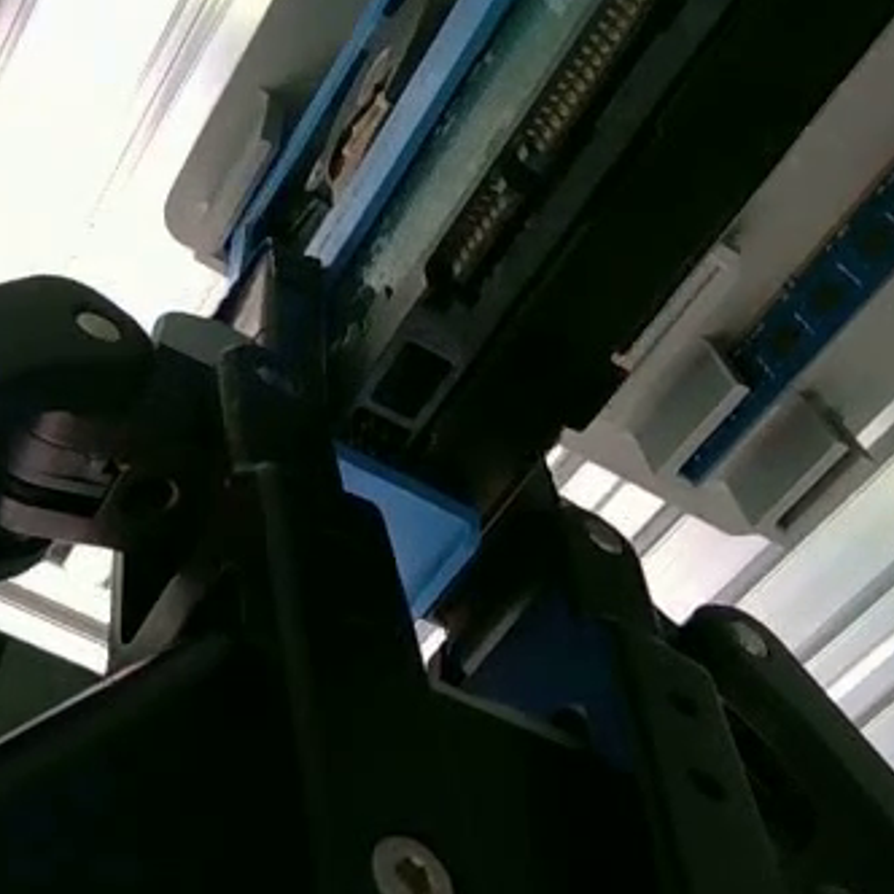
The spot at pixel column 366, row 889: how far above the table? 0.235 m
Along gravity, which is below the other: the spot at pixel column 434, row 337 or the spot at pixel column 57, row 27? the spot at pixel column 57, row 27
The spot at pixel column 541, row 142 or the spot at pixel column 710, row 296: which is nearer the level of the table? the spot at pixel column 710, row 296
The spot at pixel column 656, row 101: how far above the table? 0.172 m
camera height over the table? 0.276 m
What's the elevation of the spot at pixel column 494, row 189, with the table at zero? 0.166 m
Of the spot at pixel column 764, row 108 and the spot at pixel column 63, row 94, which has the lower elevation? the spot at pixel column 63, row 94
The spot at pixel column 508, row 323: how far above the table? 0.172 m
